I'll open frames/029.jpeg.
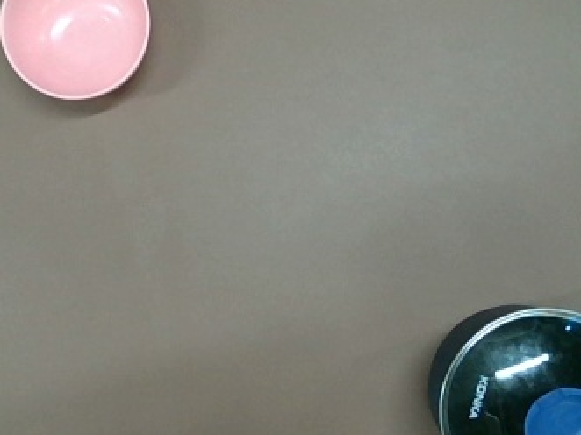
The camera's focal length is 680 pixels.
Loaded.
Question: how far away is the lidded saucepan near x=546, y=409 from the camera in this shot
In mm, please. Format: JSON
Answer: {"answer_mm": 546}

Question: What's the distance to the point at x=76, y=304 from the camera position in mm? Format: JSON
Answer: {"answer_mm": 651}

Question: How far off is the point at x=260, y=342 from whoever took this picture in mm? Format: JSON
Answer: {"answer_mm": 647}

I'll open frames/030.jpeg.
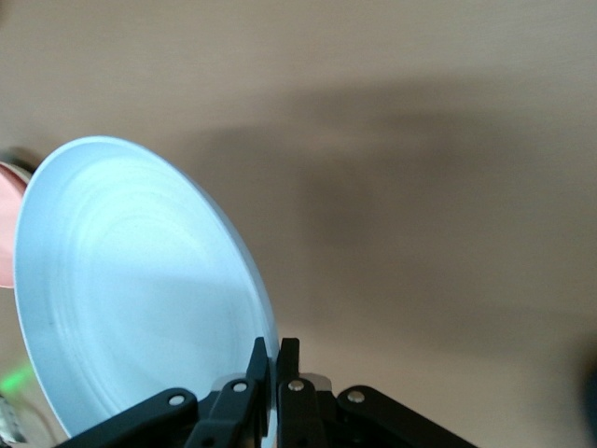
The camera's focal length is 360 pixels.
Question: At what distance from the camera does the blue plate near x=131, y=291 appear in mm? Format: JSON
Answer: {"answer_mm": 238}

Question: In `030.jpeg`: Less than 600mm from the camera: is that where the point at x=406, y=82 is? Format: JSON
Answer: {"answer": true}

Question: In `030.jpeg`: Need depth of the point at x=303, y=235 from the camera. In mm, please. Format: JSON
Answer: {"answer_mm": 346}

